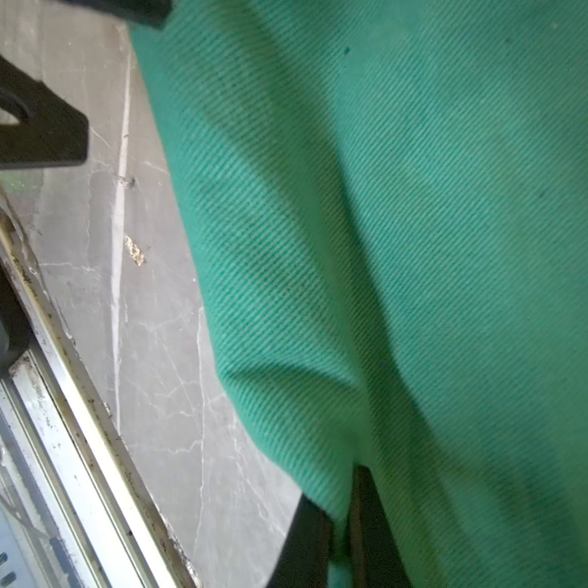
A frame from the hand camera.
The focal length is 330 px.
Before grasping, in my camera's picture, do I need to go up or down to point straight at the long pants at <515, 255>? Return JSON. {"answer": "up"}
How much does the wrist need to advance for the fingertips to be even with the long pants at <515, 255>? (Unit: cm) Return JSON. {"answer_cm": 3}
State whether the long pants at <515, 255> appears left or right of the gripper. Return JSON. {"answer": "right"}
